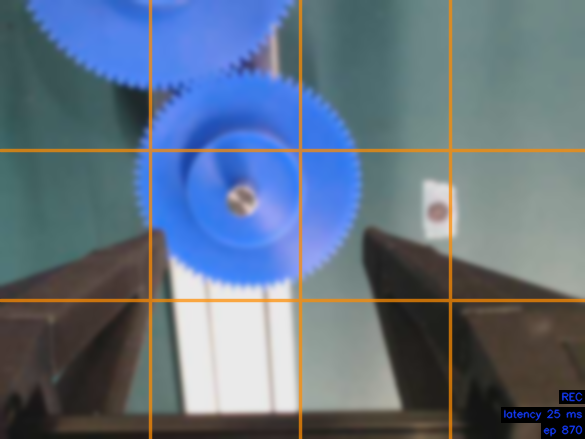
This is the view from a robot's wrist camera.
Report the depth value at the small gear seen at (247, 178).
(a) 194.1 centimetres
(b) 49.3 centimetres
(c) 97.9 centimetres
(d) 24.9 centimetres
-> d
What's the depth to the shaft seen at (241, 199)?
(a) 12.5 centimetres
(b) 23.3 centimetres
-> b
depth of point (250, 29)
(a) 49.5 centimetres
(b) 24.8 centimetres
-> b
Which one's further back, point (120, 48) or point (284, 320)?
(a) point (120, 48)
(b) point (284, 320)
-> b
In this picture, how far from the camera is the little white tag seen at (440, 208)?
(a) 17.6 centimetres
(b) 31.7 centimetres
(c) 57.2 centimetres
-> b
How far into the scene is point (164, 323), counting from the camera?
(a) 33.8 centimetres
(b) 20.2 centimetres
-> a
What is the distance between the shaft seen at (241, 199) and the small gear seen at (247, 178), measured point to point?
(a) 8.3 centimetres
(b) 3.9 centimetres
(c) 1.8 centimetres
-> c
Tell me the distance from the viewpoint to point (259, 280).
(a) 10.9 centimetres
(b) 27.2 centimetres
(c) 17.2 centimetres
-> b
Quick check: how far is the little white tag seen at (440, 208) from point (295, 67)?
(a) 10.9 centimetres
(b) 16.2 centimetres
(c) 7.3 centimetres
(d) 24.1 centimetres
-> a
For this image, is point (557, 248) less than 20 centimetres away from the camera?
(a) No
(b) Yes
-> a
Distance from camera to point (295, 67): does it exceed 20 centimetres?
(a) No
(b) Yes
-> b
